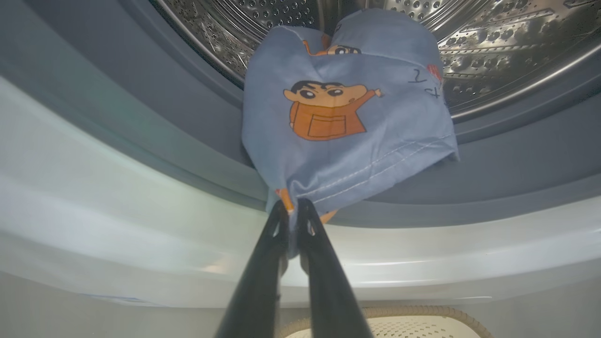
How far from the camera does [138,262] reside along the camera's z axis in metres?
0.136

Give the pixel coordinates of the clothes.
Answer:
(348,122)

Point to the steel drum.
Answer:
(493,42)

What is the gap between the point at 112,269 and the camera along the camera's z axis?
0.462ft

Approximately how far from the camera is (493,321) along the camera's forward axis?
0.338 m

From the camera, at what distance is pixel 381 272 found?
177 mm
